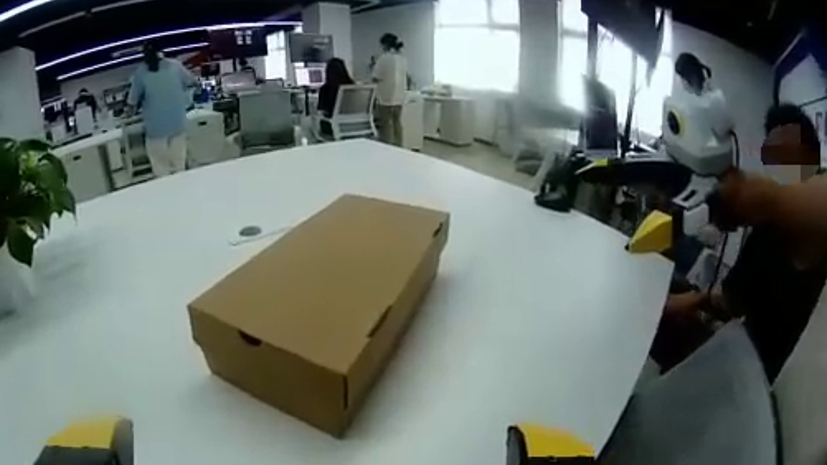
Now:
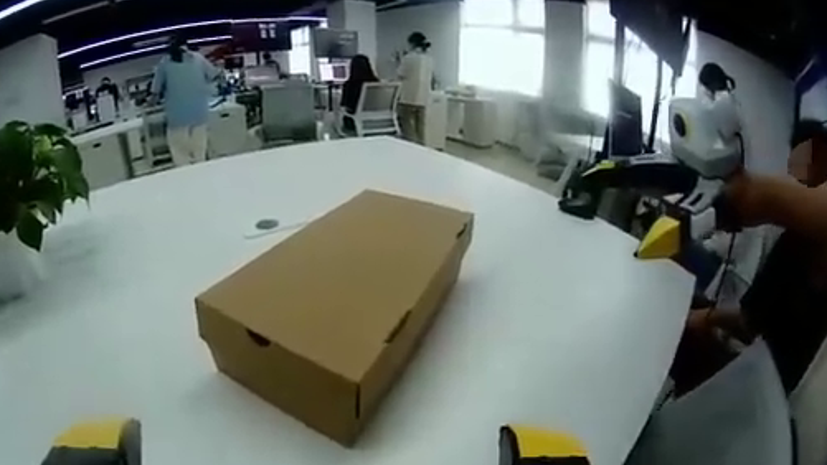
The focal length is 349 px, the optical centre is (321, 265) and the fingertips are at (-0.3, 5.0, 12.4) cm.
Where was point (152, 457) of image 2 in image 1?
[143, 458]
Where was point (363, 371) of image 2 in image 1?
[349, 365]
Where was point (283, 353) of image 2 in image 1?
[273, 351]
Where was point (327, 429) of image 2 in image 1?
[318, 421]
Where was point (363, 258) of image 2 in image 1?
[344, 260]
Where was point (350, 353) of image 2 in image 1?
[336, 347]
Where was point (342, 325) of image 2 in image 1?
[327, 323]
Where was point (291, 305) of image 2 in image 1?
[278, 308]
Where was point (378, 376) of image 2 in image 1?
[363, 370]
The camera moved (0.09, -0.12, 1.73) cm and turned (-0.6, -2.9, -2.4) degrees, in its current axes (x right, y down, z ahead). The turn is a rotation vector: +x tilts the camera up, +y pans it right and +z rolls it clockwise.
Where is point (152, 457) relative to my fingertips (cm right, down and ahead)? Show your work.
In image 1: (143, 458)
Lens distortion: too large to triangulate
Depth ≈ 23.5 cm
Right of the camera ≈ -14.2 cm
Down from the camera ≈ 16.1 cm
From the fingertips = (right, down, depth) - fingertips = (-14.2, 16.1, 23.5) - (-0.3, 5.0, 12.4) = (-13.9, 11.1, 11.1) cm
Between the fingers? no
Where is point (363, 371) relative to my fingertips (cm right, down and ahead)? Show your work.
In image 1: (349, 365)
Lens distortion: small
Corrected for the turn = (349, 365) rotated by (0.6, 2.9, 2.4) degrees = (363, 363)
Disparity in y = 363 - 371 = -8 px, too small to triangulate
Depth ≈ 20.5 cm
Right of the camera ≈ 2.6 cm
Down from the camera ≈ 6.5 cm
From the fingertips = (right, down, depth) - fingertips = (2.6, 6.5, 20.5) - (-0.3, 5.0, 12.4) = (2.9, 1.5, 8.1) cm
Between the fingers? no
